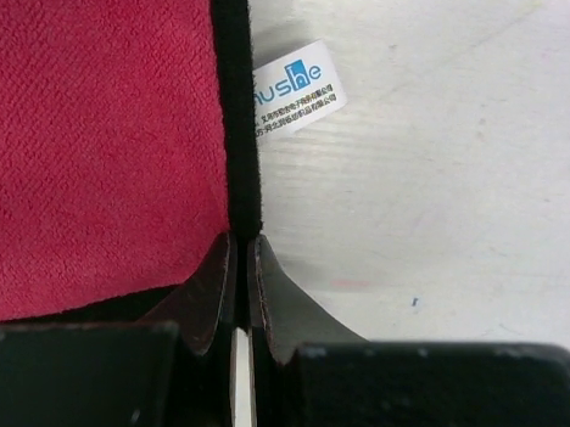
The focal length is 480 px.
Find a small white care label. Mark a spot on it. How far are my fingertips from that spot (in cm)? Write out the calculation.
Where the fingertips would meet: pixel (242, 246), depth ≈ 14.9 cm
Small white care label: pixel (299, 89), depth ≈ 15.0 cm
Forward = object depth − fingertip depth = 15.0 − 14.9 = 0.1 cm
Right of the fingertips ≈ 1.8 cm
Down from the fingertips ≈ -4.9 cm
Straight-line distance = √(forward² + right² + down²) = √(0.1² + 1.8² + (-4.9)²) = 5.2 cm
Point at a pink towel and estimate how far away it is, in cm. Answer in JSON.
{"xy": [35, 129], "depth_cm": 13.1}
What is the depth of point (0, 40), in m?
0.12
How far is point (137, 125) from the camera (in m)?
0.13
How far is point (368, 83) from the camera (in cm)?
15.2
